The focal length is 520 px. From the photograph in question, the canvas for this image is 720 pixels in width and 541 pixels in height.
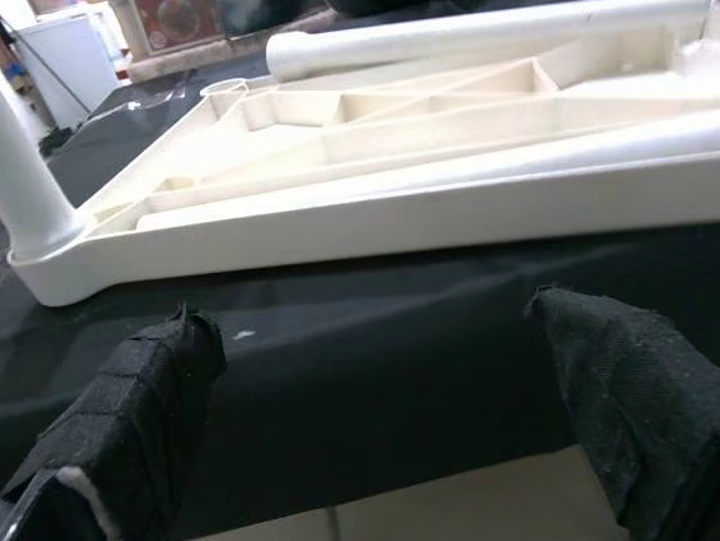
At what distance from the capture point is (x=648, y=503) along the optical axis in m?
0.071

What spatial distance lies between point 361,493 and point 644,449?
21.4cm

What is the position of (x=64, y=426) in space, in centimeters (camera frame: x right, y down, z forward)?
(-3.8, 2.0, 6.6)

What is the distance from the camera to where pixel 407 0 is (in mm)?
928

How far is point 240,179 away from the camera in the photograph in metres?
0.352

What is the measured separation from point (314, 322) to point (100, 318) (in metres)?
0.133

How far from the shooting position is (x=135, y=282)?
31.5 centimetres

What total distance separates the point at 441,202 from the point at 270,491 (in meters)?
0.165

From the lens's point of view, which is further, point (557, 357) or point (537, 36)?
point (537, 36)

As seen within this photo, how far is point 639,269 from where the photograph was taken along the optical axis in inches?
9.40

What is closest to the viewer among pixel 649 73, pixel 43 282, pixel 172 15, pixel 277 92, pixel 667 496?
pixel 667 496

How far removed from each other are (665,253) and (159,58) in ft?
3.872

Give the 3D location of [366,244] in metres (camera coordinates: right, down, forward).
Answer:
(0.003, -0.014, 0.270)

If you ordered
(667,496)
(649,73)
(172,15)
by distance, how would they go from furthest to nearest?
1. (172,15)
2. (649,73)
3. (667,496)

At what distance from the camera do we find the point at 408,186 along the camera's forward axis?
0.886 ft

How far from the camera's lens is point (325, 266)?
28.6 cm

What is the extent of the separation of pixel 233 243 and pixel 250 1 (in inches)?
41.59

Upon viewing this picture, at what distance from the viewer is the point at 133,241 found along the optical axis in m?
0.294

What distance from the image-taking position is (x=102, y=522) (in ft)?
0.207

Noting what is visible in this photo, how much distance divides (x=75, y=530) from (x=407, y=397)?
0.196 meters

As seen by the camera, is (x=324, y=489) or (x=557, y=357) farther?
(x=324, y=489)

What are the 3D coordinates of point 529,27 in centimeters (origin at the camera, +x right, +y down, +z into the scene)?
(14.4, -20.6, 43.8)

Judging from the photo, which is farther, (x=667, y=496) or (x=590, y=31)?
(x=590, y=31)
